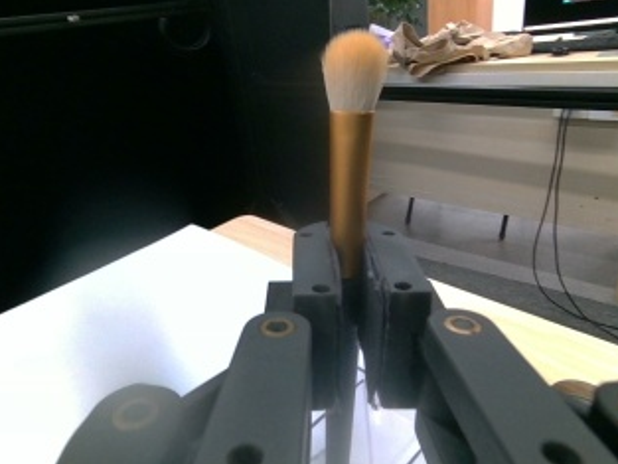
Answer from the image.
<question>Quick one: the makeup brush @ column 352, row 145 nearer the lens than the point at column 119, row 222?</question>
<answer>Yes.</answer>
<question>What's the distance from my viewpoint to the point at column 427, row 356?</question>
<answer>Roughly 7 cm.</answer>
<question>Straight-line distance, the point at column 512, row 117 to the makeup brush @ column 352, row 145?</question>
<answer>The distance is about 138 cm.</answer>
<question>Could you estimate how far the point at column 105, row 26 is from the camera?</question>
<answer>Its depth is about 125 cm.</answer>
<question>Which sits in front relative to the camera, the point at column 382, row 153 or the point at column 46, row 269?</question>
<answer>Closer: the point at column 46, row 269</answer>
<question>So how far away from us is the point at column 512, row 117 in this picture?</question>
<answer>The depth is 129 cm.</answer>
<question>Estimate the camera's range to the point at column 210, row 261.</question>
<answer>The depth is 56 cm.</answer>
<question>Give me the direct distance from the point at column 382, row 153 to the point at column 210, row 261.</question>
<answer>Just about 124 cm.</answer>
